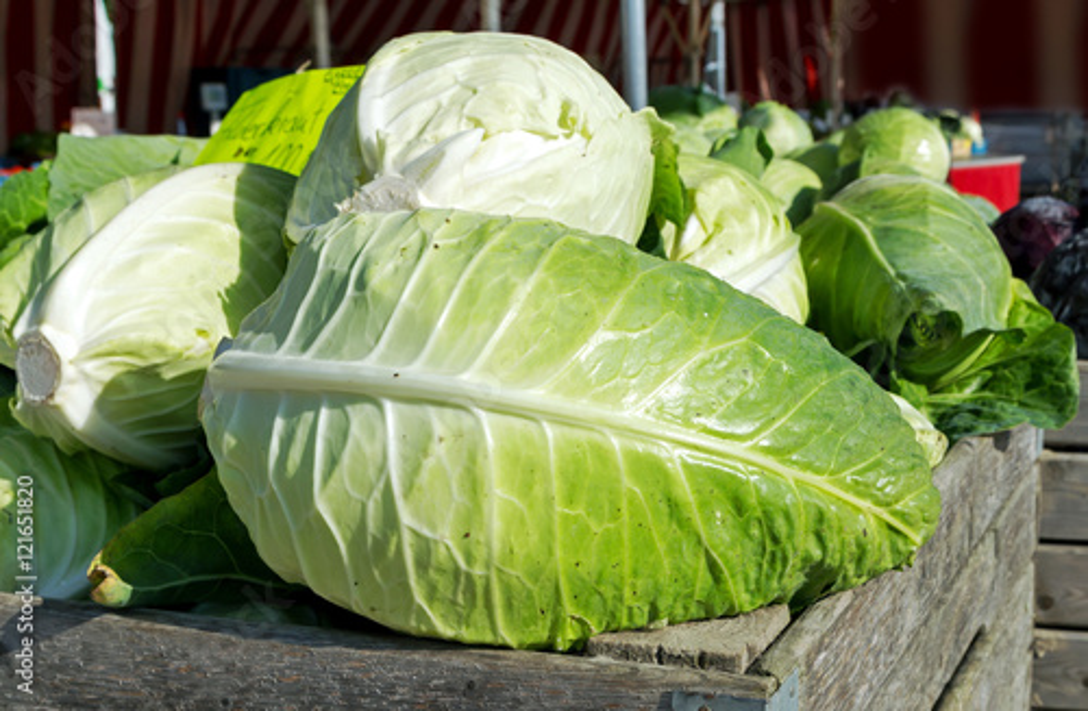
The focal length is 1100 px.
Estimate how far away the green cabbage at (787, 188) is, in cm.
270.9
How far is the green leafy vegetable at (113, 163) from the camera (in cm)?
218.8
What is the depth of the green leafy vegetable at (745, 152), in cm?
260.5
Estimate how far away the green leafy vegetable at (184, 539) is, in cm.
134.9
